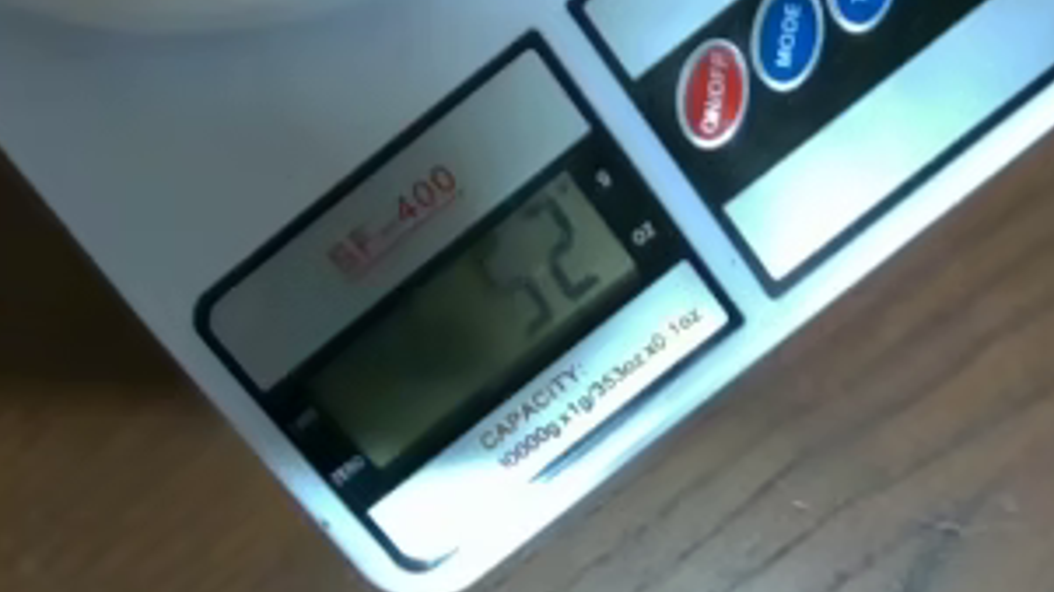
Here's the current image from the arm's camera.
Q: Do you know how wide the display is? Reply in plain English.
A: 2.1 centimeters
Q: What is the maximum extent of the display? Reply in plain English.
A: 5.2 centimeters.
